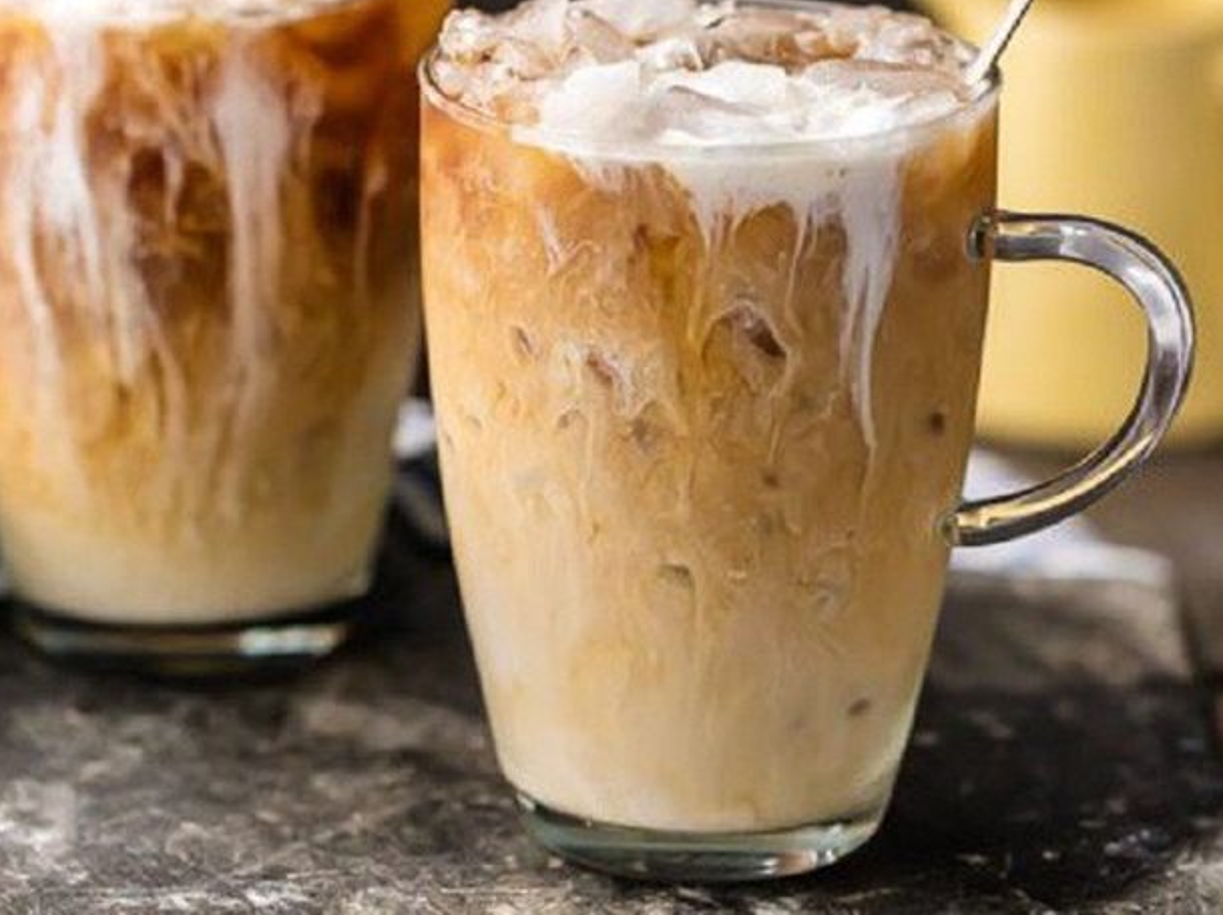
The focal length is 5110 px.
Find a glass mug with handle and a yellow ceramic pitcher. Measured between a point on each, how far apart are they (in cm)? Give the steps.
Glass mug with handle: pixel (723, 404), depth ≈ 74.8 cm
Yellow ceramic pitcher: pixel (1147, 165), depth ≈ 106.6 cm
Gap across the image ≈ 10.6 cm
Depth gap = 106.6 − 74.8 = 31.8 cm
Straight-line distance = √(gap across the image² + depth gap²) = √(10.6² + 31.8²) = 33.5 cm
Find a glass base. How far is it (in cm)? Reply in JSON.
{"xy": [693, 845], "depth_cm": 78.3}
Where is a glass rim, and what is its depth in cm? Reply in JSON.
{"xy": [723, 151], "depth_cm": 73.6}
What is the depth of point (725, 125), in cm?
74.2
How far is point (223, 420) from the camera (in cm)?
84.2
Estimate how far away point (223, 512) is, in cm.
85.2
